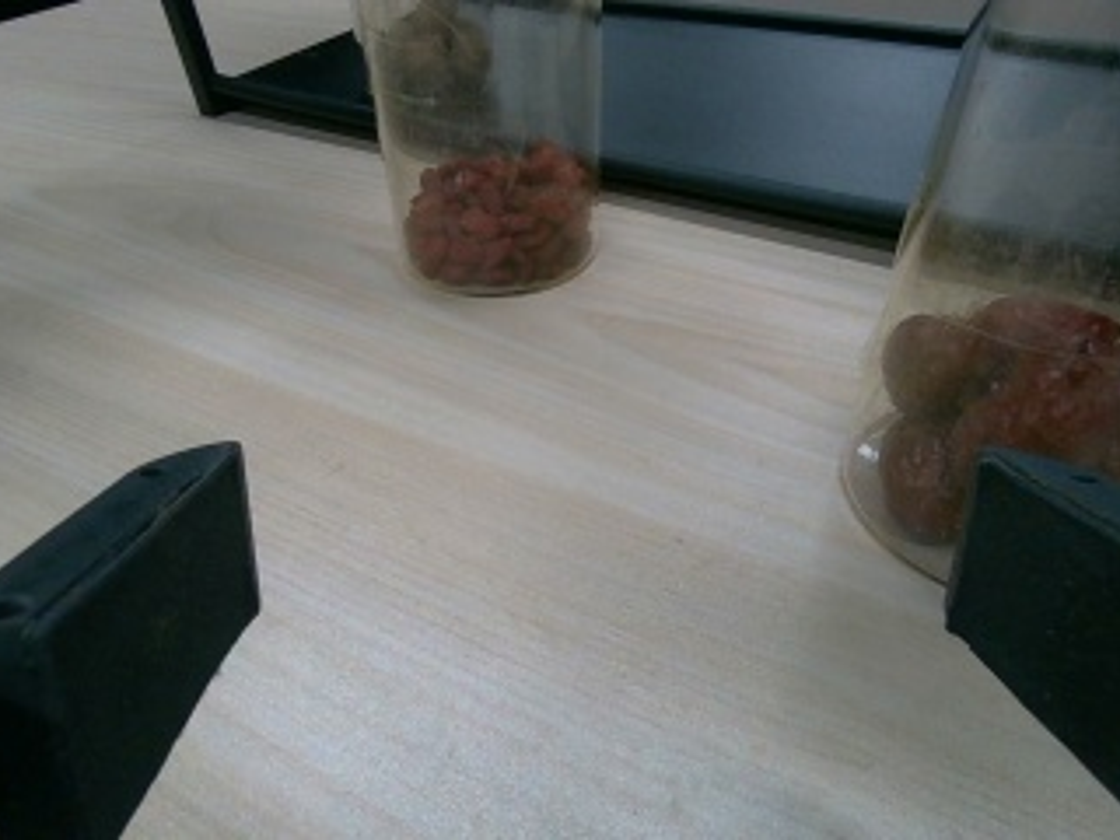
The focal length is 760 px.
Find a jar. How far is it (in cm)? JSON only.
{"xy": [484, 64], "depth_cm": 19.3}
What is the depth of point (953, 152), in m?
0.12
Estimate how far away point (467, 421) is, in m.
0.19
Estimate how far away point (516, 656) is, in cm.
14.2
